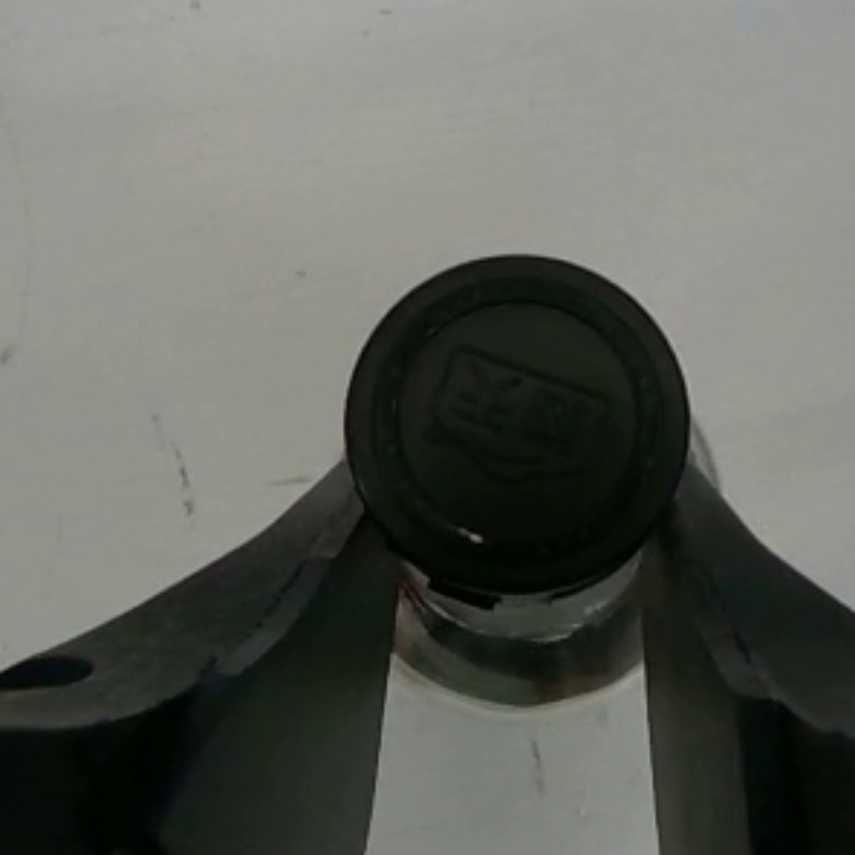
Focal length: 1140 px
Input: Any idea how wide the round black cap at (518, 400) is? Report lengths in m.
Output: 0.034 meters
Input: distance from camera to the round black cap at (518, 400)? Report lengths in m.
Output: 0.114 meters
